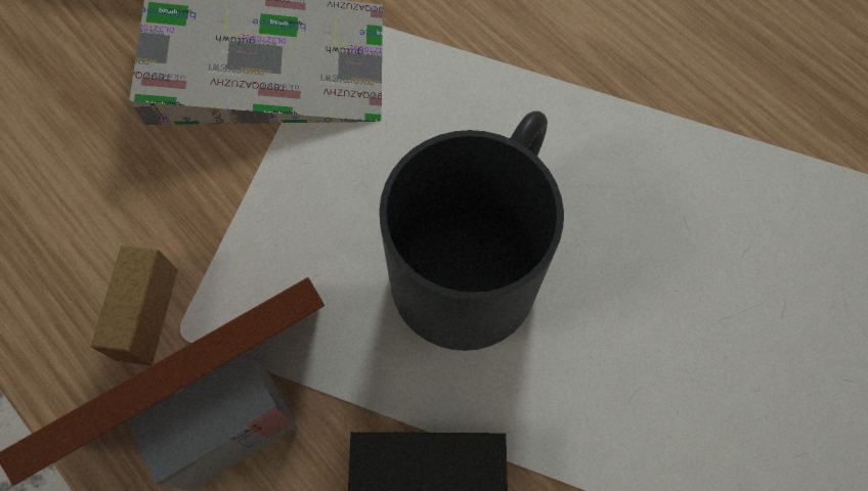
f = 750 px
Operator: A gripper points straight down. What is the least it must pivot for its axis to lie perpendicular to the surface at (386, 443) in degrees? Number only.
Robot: 0
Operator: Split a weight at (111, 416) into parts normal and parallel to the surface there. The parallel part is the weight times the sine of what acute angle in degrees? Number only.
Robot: 19
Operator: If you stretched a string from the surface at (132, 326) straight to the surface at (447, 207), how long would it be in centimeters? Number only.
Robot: 16.5
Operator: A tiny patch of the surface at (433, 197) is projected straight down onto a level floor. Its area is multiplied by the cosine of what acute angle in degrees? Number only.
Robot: 90
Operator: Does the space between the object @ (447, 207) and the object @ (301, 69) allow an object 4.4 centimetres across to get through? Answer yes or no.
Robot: yes
